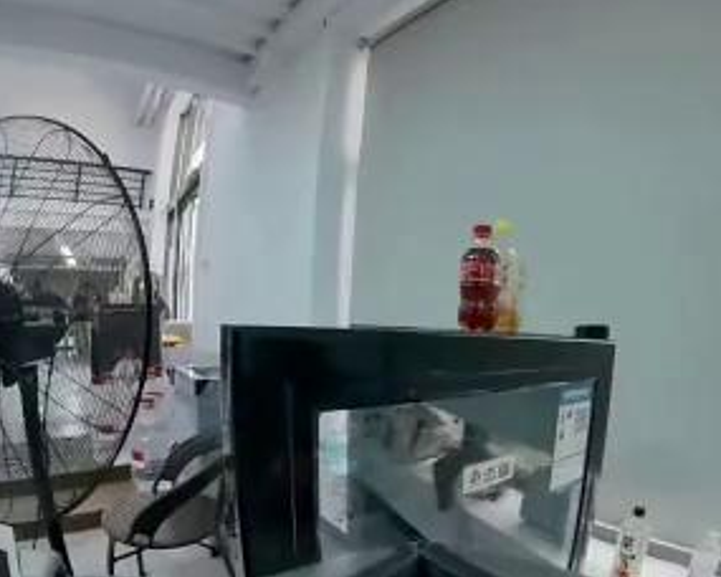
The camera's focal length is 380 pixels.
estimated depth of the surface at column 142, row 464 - 1.883 meters.
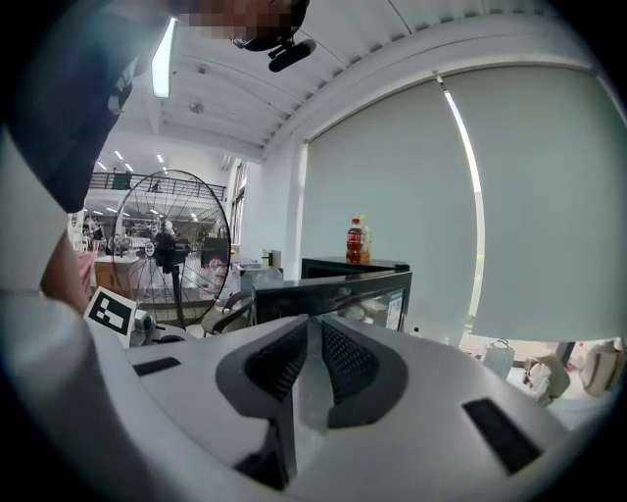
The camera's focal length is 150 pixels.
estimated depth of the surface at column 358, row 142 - 1.271 meters.
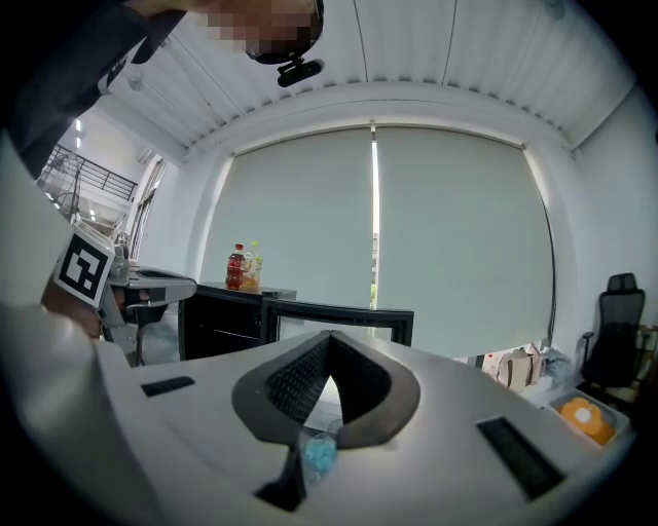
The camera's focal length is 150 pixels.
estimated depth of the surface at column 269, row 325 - 0.383 meters.
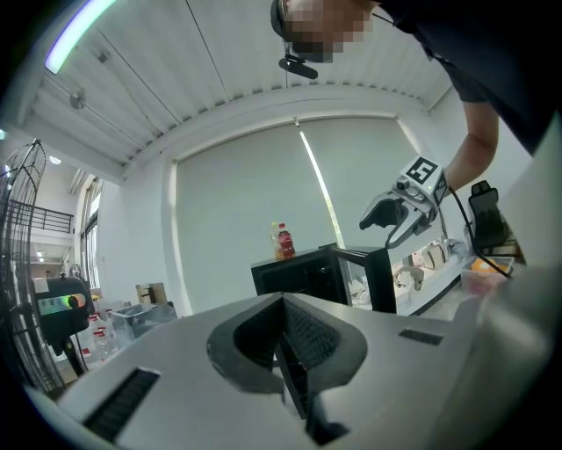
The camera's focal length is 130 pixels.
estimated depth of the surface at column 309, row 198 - 1.309 meters.
